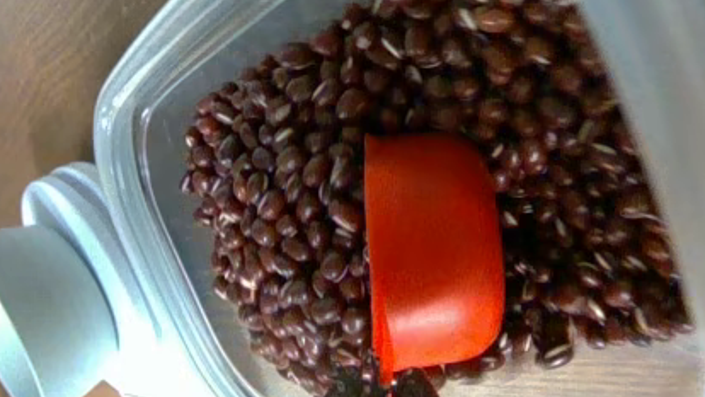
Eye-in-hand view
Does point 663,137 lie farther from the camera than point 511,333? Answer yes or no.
No.

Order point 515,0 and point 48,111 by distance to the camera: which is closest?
point 515,0

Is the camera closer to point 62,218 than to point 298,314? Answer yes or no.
No.

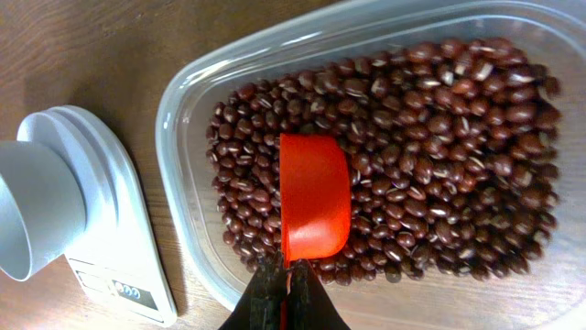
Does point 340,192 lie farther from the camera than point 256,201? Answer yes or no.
No.

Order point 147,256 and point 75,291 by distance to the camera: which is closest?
point 147,256

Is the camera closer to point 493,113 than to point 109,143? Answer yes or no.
Yes.

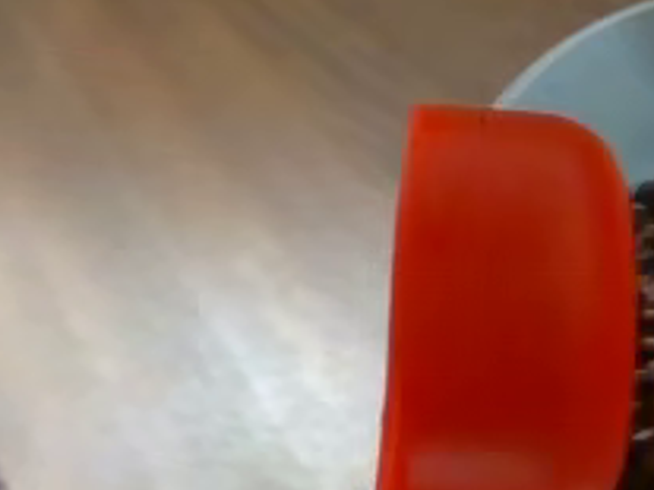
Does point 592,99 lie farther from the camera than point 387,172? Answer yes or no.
No.

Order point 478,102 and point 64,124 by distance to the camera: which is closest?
point 478,102

